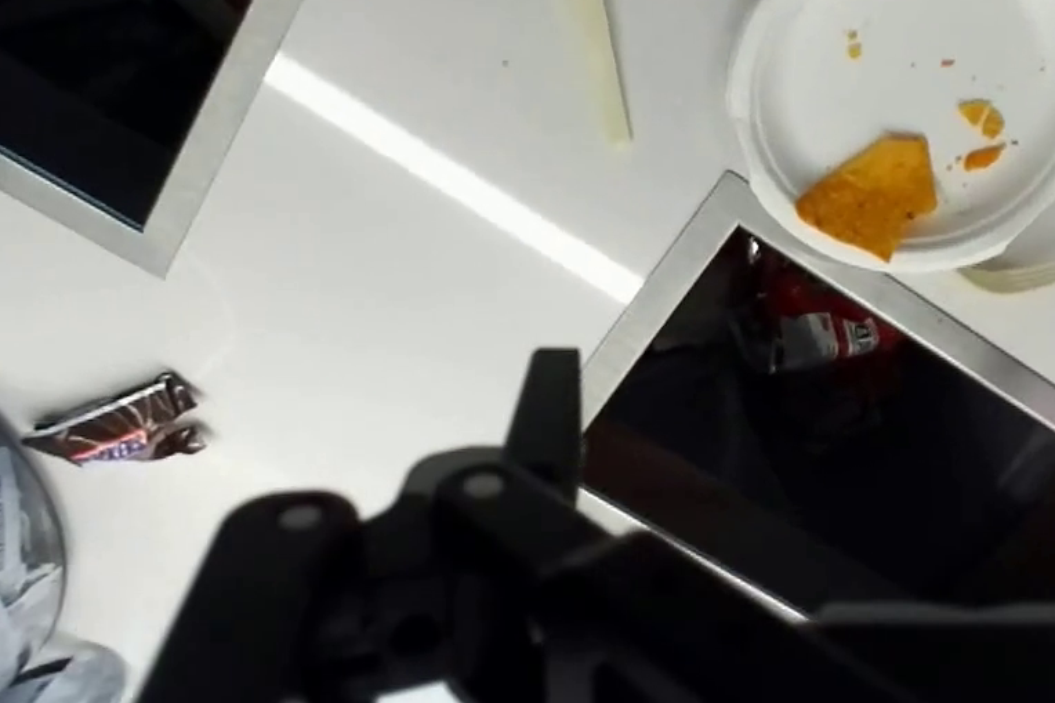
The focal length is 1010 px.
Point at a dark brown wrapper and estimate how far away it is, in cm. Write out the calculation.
Pixel: (119, 423)
Edge pixels: (22, 439), (193, 409)
Size in the image = √((193 - 22)² + (439 - 409)²) = 174 px
Actual size ≈ 8.1 cm
Distance = focal length × actual size / size in the image = 1010 × 8.1 / 174 = 47.0 cm
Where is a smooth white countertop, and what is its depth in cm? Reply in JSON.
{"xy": [388, 264], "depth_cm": 44.9}
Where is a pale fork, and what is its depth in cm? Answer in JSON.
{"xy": [1032, 275], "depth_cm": 43.8}
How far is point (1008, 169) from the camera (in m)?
0.418
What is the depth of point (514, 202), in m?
0.436
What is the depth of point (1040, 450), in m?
0.690
